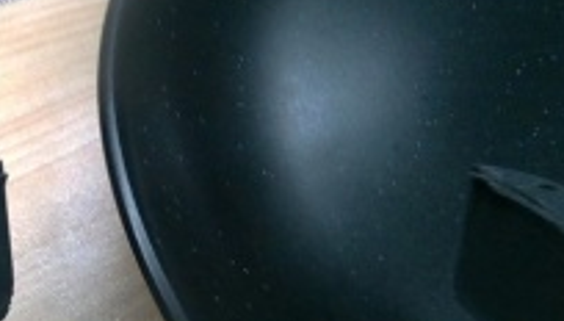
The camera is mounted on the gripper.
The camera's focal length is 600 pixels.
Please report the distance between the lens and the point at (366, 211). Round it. 15 cm
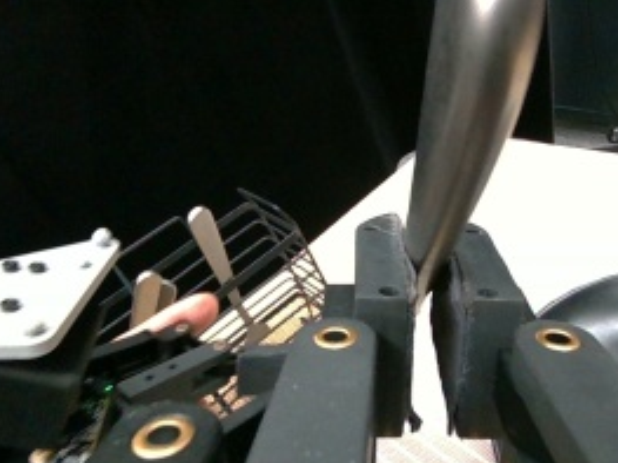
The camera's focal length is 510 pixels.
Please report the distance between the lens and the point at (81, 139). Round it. 103 cm
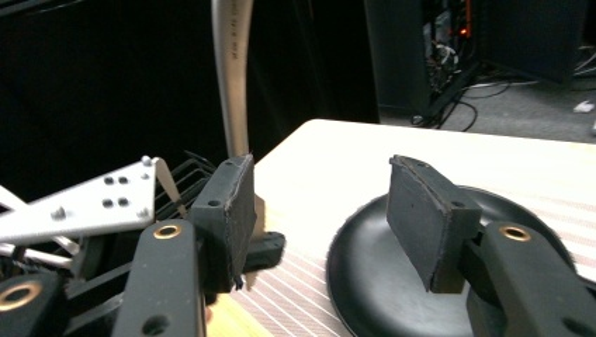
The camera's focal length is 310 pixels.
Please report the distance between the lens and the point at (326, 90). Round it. 151 cm
